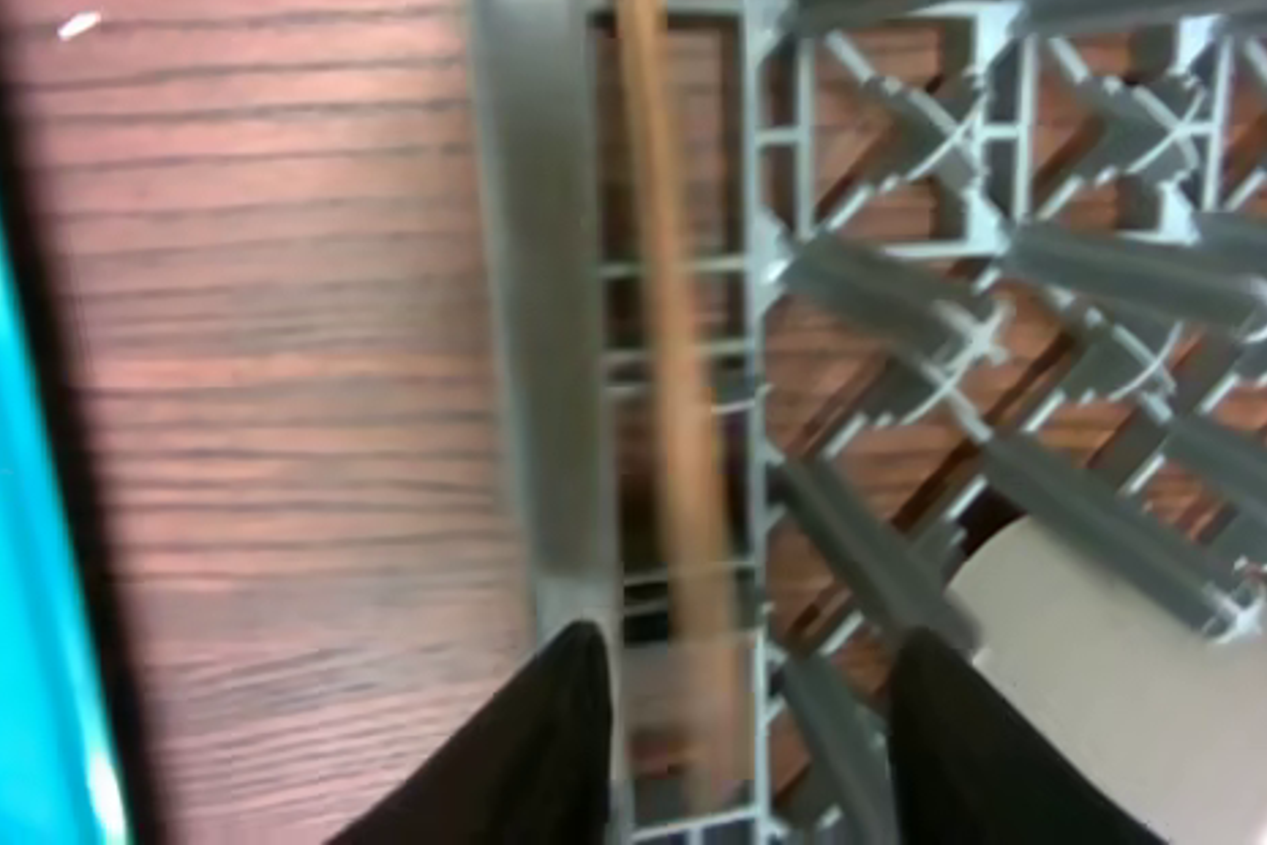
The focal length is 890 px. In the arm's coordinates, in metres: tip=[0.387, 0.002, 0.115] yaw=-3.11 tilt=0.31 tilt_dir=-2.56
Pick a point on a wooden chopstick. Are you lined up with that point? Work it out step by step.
Wooden chopstick: at (660, 382)
Spot straight below the gripper: (616, 379)
Gap right in the image ≈ 0.010 m
Gap up in the image ≈ -0.001 m
Image right, in the arm's axes = (cos(yaw), sin(yaw)) = (cos(-3.11), sin(-3.11)) = (-1.000, -0.032)
Image up, in the arm's axes = (-sin(yaw), cos(yaw)) = (0.032, -1.000)
Move = gap right × image right + gap up × image up = 0.010 × (-1.000, -0.032) + (-0.001) × (0.032, -1.000) = (-0.010, 0.001) m
Goal = tip + move = (0.387, 0.002) + (-0.010, 0.001) = (0.377, 0.003) m
Length of the move = √((-0.010)² + 0.001²) = 0.010 m
Lined up (within 0.02 m)? 0.010 < 0.02, so yes
